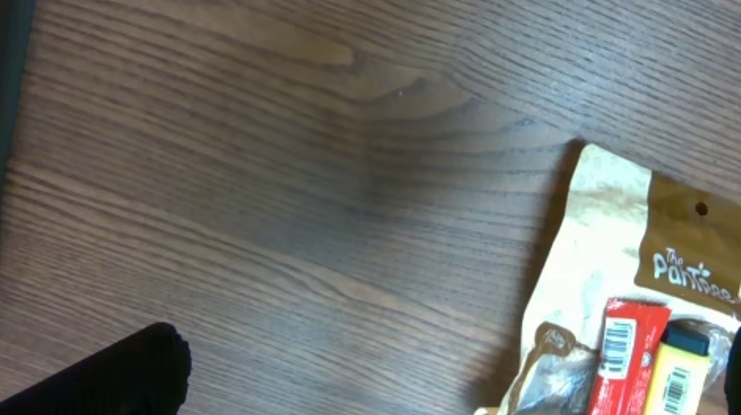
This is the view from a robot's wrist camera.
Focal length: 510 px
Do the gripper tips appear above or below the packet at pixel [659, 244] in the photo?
below
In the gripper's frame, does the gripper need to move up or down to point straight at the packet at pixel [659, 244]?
down
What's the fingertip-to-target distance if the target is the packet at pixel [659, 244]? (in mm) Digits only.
201
